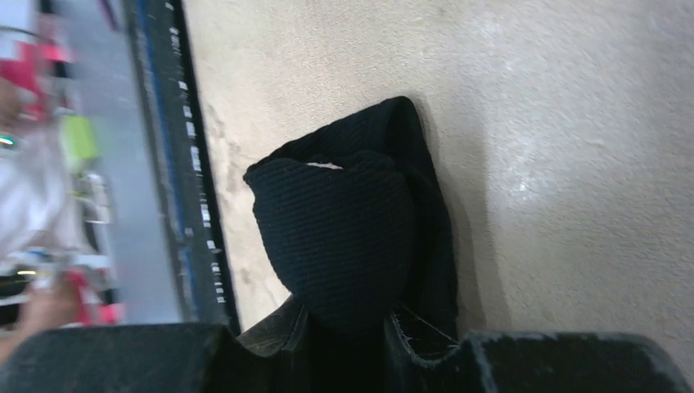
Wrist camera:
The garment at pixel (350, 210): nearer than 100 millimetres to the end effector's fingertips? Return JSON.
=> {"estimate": true}
